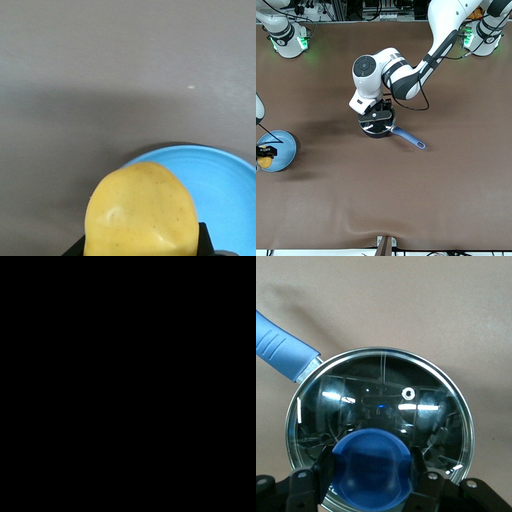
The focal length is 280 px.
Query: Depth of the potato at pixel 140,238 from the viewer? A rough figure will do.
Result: approx. 11 cm
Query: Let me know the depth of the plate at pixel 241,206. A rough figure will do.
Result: approx. 25 cm
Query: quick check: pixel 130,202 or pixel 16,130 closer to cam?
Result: pixel 130,202
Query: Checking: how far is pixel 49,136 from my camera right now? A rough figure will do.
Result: approx. 29 cm
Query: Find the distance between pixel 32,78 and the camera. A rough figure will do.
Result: approx. 29 cm
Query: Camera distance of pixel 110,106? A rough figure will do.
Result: approx. 28 cm
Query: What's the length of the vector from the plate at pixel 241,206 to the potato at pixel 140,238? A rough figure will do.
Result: approx. 17 cm
